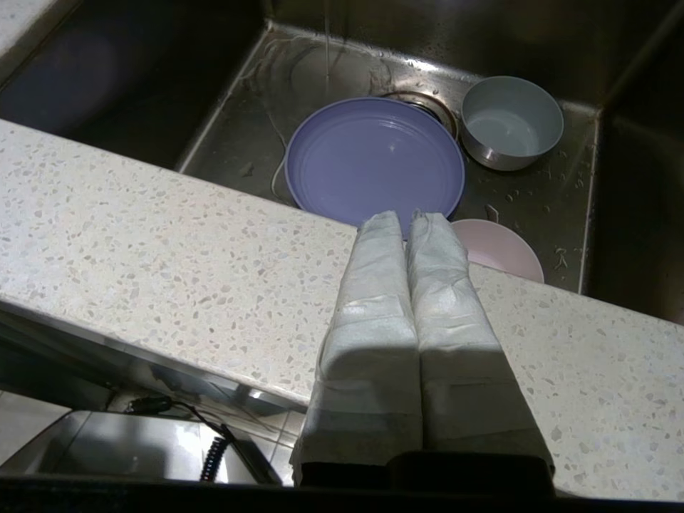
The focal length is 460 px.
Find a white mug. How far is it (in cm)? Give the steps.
Position in the image: (510, 122)
Edges: (460, 121), (564, 127)
Apparent size = √((564 − 460)² + (127 − 121)²) = 104 px
Physical size ≈ 11.9 cm
Distance = focal length × physical size ÷ apparent size = 460 × 11.9 ÷ 104 = 52.6 cm
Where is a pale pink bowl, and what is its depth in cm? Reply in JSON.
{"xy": [506, 248], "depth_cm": 45.6}
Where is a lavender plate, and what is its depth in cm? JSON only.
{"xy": [375, 160], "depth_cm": 52.7}
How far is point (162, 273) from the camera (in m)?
0.230
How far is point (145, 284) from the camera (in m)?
0.227
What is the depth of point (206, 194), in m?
0.252
